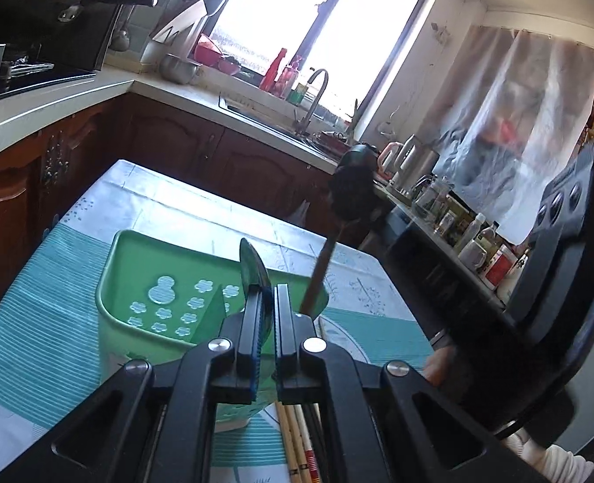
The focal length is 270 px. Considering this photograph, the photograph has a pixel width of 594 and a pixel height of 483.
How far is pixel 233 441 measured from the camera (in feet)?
0.70

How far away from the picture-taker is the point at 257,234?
563 mm

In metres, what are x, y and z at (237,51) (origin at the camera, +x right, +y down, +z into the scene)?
(-0.347, -1.169, 1.352)

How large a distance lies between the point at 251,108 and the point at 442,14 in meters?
1.77

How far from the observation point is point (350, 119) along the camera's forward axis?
70.31 inches

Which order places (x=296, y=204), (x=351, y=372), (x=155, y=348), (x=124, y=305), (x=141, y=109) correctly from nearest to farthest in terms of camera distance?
(x=351, y=372)
(x=155, y=348)
(x=124, y=305)
(x=141, y=109)
(x=296, y=204)

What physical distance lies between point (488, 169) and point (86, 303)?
1787mm

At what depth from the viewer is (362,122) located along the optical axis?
1.76 meters

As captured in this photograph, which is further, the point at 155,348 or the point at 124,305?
the point at 124,305

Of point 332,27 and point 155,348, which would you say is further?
point 332,27

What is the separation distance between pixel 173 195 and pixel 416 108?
74.10 inches

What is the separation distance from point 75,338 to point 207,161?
904 mm

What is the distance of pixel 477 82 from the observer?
136.1cm

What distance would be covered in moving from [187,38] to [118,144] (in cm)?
70.5

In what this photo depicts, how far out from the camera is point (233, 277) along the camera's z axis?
17.7 cm

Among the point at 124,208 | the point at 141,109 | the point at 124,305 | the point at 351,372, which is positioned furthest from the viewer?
the point at 141,109

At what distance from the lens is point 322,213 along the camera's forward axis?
1.27 metres

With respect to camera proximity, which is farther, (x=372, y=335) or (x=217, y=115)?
(x=217, y=115)

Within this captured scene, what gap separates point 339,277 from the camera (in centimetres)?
63.3

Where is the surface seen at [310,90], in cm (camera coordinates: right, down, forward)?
(10.3, -94.7, 153.3)

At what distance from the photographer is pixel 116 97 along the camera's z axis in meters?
0.69

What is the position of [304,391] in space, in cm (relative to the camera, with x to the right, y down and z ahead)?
(0.3, 4.4, 7.1)

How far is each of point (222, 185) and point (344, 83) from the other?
1.23 metres
